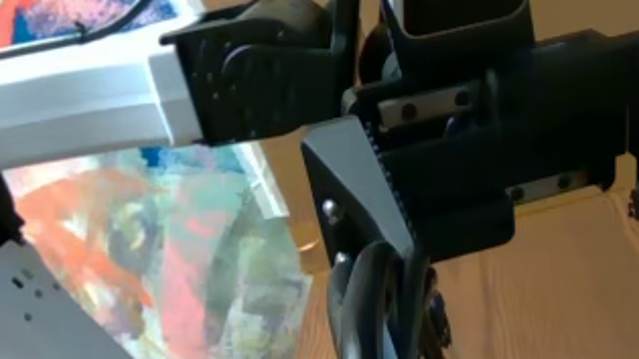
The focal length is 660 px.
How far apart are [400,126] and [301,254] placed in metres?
0.818

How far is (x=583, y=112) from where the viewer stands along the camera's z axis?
0.228 metres

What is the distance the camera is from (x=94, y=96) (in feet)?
1.054

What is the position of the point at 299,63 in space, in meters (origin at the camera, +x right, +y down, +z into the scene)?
(-0.008, -0.050, 0.291)

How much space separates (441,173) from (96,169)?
0.907 meters

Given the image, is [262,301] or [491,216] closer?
[491,216]

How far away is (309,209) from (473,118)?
30.53 inches

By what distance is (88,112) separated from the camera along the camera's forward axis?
326 mm

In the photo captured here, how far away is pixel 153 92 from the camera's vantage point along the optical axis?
1.030 ft

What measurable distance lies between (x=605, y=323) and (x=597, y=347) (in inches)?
1.63

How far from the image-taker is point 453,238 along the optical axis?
239 millimetres

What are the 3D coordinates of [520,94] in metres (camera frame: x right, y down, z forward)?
(0.069, -0.029, 0.224)

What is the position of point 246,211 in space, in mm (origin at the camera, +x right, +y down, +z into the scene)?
(-112, 52, 1037)

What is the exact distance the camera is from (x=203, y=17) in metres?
0.316

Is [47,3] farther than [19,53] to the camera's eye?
Yes

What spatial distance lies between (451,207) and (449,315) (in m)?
0.577

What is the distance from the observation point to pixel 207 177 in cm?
102.5

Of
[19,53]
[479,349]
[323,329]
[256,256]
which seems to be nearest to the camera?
[19,53]

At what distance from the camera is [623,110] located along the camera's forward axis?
23.1cm

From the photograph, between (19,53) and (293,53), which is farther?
(19,53)

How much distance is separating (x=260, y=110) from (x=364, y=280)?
0.692 ft

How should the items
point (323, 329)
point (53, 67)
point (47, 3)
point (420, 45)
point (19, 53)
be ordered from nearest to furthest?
point (420, 45), point (53, 67), point (19, 53), point (323, 329), point (47, 3)

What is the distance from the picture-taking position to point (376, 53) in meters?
0.304
